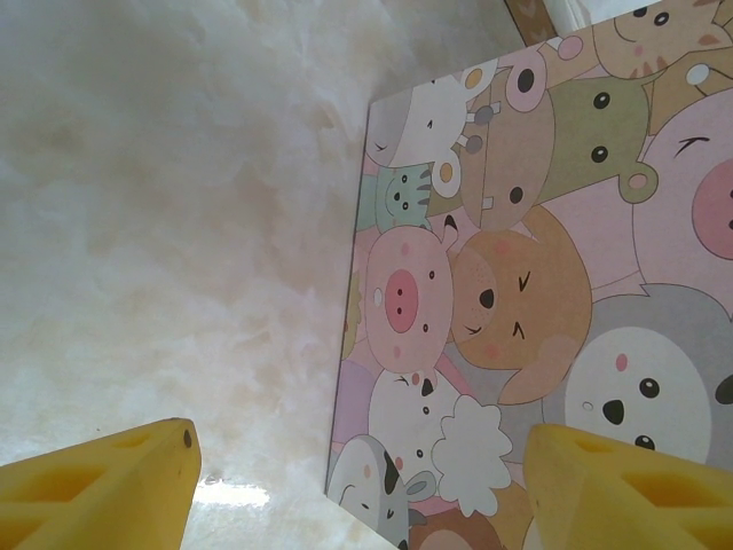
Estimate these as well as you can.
Prompt: Let me know the depth of the surface at x=246, y=276. (Unit: centimetres)
Response: 20.1 cm

Prompt: closer one? the surface at x=36, y=78 / the surface at x=369, y=486
Response: The surface at x=36, y=78

Prompt: distance from camera to the surface at x=430, y=337? (Unit: centimetres)
Response: 19.2 cm

